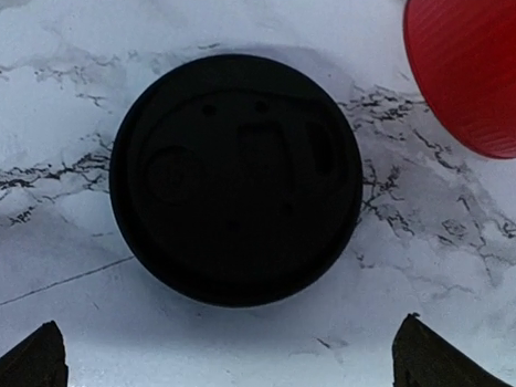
From the camera's view, to catch the ribbed red cylinder at (501, 18) before it topples sideways into the round black plastic lid, put the support on its right or left side?
=> left
If you crop this photo from the bottom edge upward, is the ribbed red cylinder at (501, 18) the last of the two to be cut away, compared with the round black plastic lid?
=> yes
With col = int(2 * x / width), which index would the ribbed red cylinder at (501, 18) get, column 1 or column 0?
=> column 1
